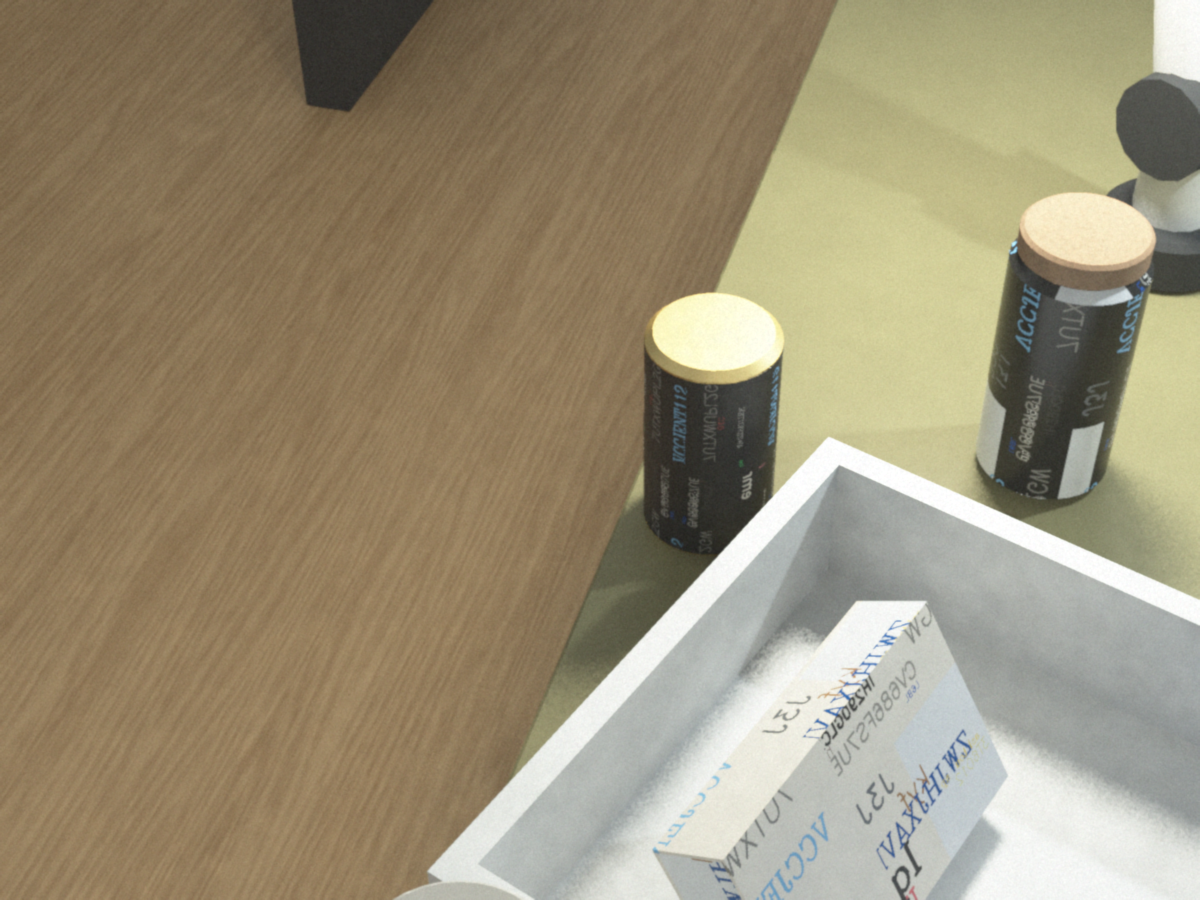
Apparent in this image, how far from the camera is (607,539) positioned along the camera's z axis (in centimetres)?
194.3

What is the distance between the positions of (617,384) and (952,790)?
4.635 feet

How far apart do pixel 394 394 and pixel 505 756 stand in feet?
1.839

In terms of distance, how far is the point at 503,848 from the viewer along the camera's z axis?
69.6 cm

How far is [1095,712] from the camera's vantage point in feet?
2.701

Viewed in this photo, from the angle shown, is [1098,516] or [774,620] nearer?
[774,620]

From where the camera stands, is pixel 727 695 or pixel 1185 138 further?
pixel 1185 138

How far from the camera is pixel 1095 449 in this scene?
35.70 inches

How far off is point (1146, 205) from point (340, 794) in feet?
3.220

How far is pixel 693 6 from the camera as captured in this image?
2811mm

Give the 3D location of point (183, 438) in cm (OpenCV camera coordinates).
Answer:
(-48.3, -1.3, 207.5)

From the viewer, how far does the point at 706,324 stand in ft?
2.782

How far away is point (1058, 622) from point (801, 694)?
0.159 metres

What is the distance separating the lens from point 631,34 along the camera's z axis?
2.749 metres

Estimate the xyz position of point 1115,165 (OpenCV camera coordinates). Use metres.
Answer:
(0.334, -0.184, 1.160)

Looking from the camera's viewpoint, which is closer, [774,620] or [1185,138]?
[774,620]

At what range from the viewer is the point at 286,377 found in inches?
84.78
